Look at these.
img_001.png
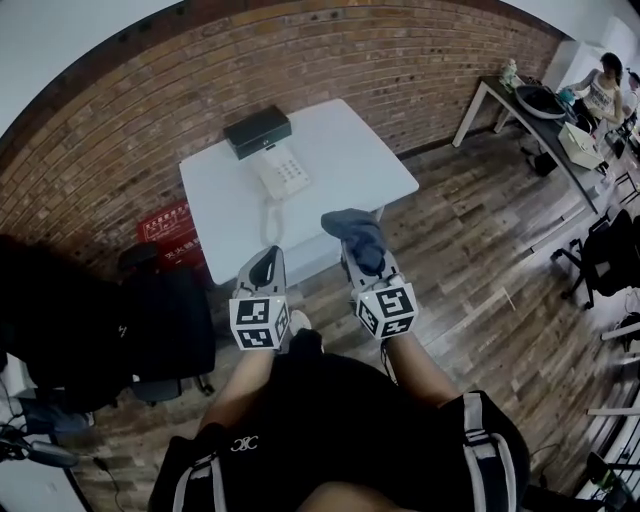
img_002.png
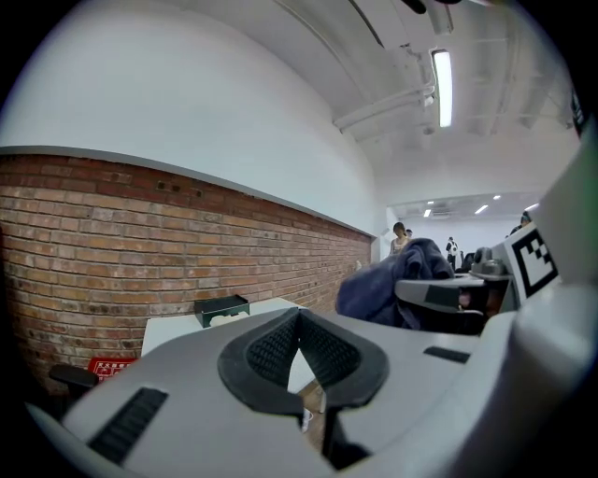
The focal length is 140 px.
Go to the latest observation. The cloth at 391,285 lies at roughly 5.9 inches from the camera.
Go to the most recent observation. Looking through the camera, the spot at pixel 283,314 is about 3.8 inches away.
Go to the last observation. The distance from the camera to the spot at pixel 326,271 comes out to 58.5 inches.
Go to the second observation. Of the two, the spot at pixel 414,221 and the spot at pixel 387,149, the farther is the spot at pixel 414,221.
